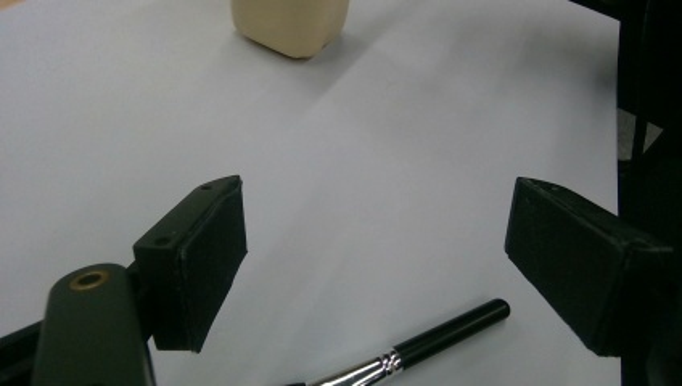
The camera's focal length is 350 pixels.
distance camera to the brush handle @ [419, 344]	17.2 centimetres
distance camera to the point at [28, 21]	27.5 centimetres
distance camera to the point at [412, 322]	18.7 centimetres
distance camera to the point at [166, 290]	6.9 centimetres
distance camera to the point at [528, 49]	36.6 centimetres
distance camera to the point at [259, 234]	20.3 centimetres
